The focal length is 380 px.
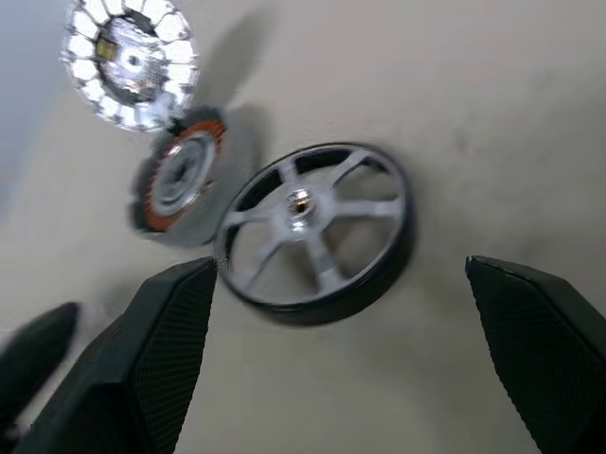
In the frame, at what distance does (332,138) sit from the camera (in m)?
0.19

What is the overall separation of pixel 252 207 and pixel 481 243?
3.87 inches

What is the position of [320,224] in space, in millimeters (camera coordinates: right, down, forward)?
(8, -1, 141)

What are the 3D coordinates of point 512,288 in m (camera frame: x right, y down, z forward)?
(0.046, 0.013, 0.080)

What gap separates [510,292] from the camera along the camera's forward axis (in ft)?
0.27

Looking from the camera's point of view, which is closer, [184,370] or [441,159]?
[184,370]

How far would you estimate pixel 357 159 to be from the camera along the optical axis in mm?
155

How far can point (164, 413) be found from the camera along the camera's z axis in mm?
66

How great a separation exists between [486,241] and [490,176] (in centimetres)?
2.7

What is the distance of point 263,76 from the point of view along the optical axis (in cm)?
25.4

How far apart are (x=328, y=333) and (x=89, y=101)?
9.27 inches

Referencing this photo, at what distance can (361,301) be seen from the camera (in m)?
0.12

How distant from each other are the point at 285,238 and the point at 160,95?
0.17 m

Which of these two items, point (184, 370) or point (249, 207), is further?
point (249, 207)

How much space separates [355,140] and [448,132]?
0.04 metres

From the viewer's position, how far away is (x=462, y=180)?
14.4 centimetres

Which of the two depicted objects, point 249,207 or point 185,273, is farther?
point 249,207

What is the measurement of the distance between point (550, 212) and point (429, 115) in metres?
0.07

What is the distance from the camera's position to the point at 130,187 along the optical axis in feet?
1.01

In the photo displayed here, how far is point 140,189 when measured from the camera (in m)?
0.25

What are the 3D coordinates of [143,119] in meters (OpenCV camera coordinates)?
(-0.109, -0.075, 0.259)
